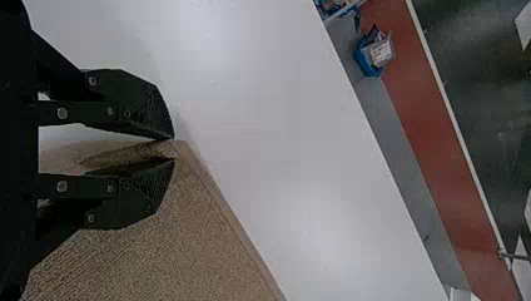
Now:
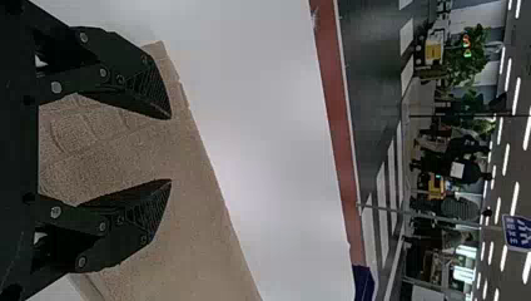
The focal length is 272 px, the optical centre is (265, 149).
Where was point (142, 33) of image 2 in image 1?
out of view
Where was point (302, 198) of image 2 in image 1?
out of view
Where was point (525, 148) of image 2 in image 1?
out of view
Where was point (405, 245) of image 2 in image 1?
out of view
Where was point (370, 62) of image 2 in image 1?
[476, 68]
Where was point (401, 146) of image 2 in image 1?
out of view
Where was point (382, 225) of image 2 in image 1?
out of view
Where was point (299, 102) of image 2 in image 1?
[349, 216]
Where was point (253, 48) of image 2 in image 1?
[230, 169]
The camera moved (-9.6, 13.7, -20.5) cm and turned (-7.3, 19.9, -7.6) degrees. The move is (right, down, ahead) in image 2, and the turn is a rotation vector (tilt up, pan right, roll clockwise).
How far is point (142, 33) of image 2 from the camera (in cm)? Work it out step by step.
In image 1: out of view, so can't triangulate
Depth: about 28.0 cm
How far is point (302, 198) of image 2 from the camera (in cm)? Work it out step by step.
In image 1: out of view, so can't triangulate
Depth: about 59.1 cm
